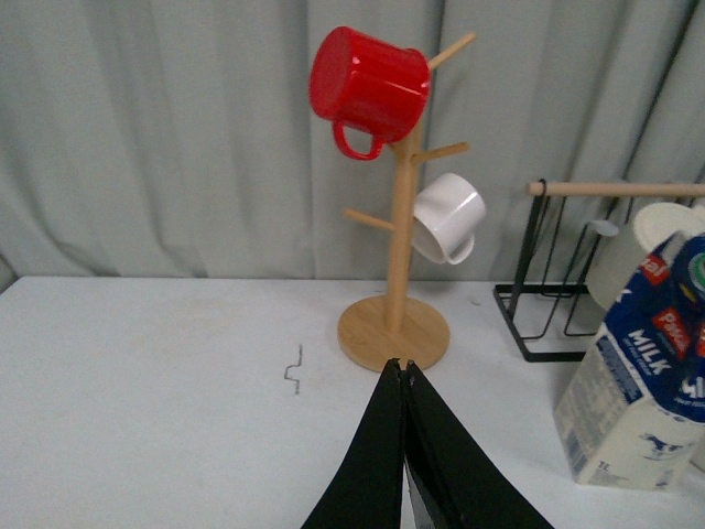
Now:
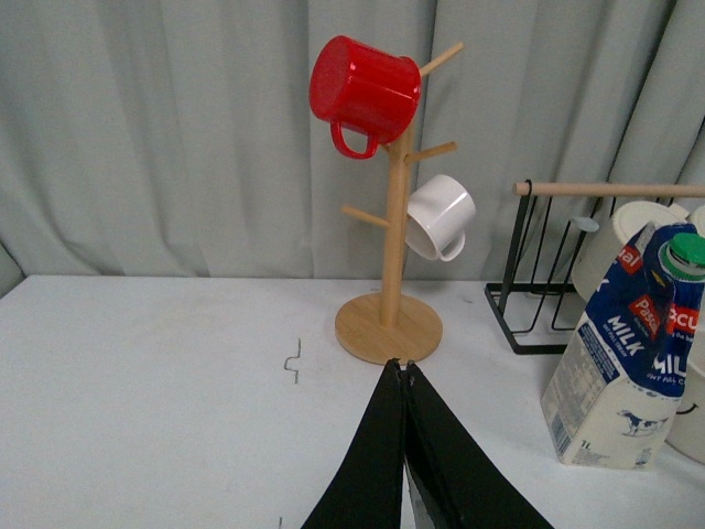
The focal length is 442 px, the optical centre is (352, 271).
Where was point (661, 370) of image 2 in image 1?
[690, 395]
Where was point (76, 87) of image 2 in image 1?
[62, 82]
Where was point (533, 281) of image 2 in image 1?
[544, 282]
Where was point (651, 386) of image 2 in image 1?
[679, 410]
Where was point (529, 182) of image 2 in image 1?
[543, 182]
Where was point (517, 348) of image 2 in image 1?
[528, 356]
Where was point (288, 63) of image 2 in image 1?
[286, 55]
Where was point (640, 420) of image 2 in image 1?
[665, 444]
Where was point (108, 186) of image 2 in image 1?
[99, 186]
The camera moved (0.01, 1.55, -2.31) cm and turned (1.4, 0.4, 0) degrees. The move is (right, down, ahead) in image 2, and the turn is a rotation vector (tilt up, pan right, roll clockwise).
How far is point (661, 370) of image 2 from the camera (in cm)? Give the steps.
Match in image 1: (690, 395)
Lens distortion: small
Without the rotation = (690, 395) rotated by (-1.4, -0.4, 0) degrees = (688, 406)
Parallax in y = 406 - 370 = 36 px
Pixels from centre = 406 - 271 = 135 px
Depth = (focal length * move down - pixels from centre * move ahead) / parallax = (442 * 1.55 - 135 * (-2.31)) / 36 = (685.1 - (-311.85)) / 36 = 996.95 / 36 = 27.7 cm
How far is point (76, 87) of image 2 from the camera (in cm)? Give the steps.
Match in image 1: (62, 82)
Lens distortion: small
Without the rotation = (62, 82) rotated by (-1.4, -0.4, 0) degrees = (61, 94)
Parallax in x = 61 - 76 = -15 px
Pixels from centre = 61 - 352 = -291 px
Depth = (focal length * move right - pixels from centre * move ahead) / parallax = (442 * 0.01 - (-291) * (-2.31)) / (-15) = (4.42 - 672.21) / (-15) = -667.79 / (-15) = 44.5 cm
